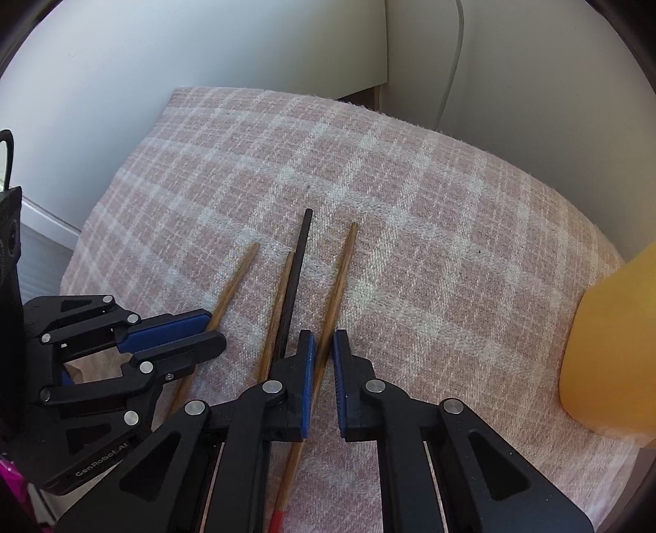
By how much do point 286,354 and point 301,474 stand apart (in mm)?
71

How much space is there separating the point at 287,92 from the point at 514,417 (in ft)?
1.486

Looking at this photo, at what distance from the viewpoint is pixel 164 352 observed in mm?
101

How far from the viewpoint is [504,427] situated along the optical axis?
9.3cm

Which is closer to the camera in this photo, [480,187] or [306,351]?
[306,351]

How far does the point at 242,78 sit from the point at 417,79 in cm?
26.5

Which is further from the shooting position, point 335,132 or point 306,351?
point 335,132

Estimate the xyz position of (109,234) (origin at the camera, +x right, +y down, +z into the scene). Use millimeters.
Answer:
(-207, -37, 178)

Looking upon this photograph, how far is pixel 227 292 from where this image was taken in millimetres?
141

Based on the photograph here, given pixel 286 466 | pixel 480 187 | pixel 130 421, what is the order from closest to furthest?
1. pixel 130 421
2. pixel 286 466
3. pixel 480 187

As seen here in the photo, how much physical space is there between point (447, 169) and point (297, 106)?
0.426ft

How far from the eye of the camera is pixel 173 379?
0.102 meters

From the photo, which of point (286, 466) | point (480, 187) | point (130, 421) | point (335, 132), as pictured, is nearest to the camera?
point (130, 421)

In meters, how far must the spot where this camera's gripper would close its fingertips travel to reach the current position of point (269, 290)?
0.041

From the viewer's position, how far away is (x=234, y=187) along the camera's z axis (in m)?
0.163

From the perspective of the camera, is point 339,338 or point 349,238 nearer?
point 339,338

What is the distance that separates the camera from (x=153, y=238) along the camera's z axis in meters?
0.163

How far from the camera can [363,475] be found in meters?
0.100

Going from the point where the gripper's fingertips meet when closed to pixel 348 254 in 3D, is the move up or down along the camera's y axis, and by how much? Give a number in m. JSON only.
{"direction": "up", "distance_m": 0.046}

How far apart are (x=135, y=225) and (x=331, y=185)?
0.556 feet

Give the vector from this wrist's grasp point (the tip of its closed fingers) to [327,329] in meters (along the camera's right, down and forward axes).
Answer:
(0.001, -0.008, -0.005)

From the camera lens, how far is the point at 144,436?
6.8 centimetres

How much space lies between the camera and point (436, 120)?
31.5cm

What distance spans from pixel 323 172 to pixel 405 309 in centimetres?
9.8

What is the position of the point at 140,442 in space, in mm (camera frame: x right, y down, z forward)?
(-77, 71, 66)

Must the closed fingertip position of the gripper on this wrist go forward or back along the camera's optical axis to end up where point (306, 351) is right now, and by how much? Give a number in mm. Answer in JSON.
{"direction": "back", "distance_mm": 28}

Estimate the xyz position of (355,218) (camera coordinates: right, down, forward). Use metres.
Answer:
(0.019, -0.031, 0.142)
